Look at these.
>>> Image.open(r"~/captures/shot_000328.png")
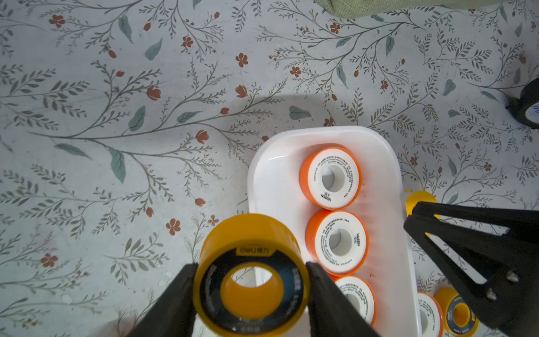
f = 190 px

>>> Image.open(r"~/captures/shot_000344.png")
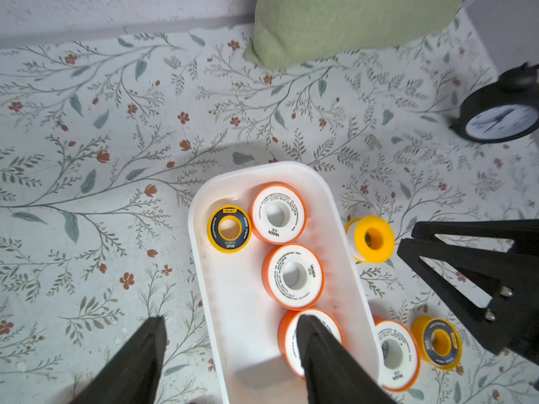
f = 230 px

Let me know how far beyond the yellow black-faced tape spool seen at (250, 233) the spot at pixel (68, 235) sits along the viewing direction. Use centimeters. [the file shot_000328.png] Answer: Looks like 12 centimetres.
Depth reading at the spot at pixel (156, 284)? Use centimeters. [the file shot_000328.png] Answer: 21 centimetres, roughly.
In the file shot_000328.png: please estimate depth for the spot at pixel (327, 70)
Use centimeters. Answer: That's 26 centimetres.
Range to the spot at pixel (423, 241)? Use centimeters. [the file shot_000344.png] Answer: The spot at pixel (423, 241) sits about 21 centimetres away.
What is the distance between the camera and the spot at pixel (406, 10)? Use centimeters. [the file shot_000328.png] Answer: Approximately 28 centimetres.
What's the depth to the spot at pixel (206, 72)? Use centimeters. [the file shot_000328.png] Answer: The depth is 23 centimetres.
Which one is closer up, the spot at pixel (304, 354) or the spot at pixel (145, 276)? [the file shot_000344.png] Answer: The spot at pixel (304, 354), by the look of it.
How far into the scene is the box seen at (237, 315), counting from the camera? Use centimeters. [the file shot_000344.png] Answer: It's about 27 centimetres away.
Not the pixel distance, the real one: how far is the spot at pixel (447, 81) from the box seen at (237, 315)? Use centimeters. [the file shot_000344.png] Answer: About 50 centimetres.
